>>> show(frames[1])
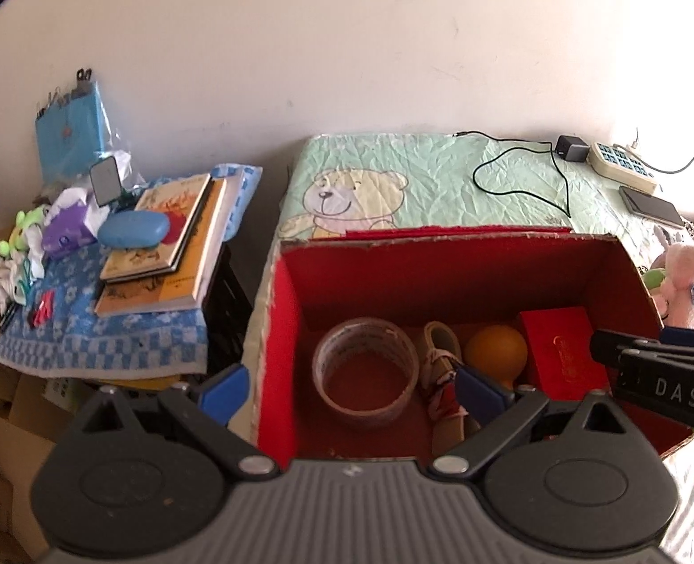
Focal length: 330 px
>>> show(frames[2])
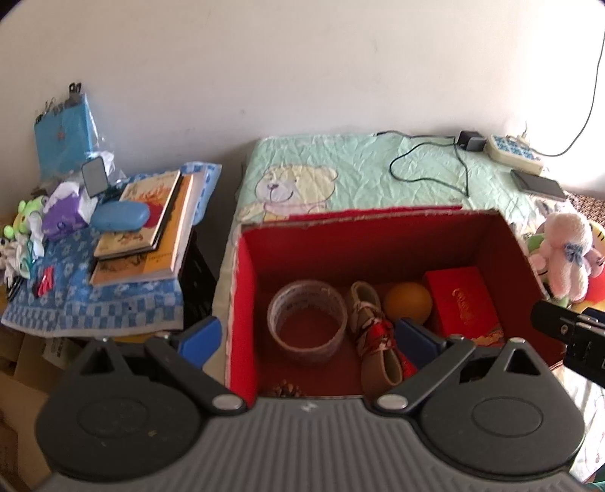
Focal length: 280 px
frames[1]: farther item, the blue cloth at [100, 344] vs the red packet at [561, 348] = The blue cloth
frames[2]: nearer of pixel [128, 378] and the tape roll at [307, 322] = Pixel [128, 378]
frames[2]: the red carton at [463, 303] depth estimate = 0.30 meters
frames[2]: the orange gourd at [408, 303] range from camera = 0.30 meters
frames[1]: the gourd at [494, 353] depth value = 0.26 meters
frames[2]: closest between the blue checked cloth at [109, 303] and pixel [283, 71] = The blue checked cloth at [109, 303]
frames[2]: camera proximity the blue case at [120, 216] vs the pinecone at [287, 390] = The pinecone
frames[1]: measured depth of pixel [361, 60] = 0.48 meters
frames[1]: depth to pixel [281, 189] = 0.71 meters
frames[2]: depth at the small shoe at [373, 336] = 0.28 meters
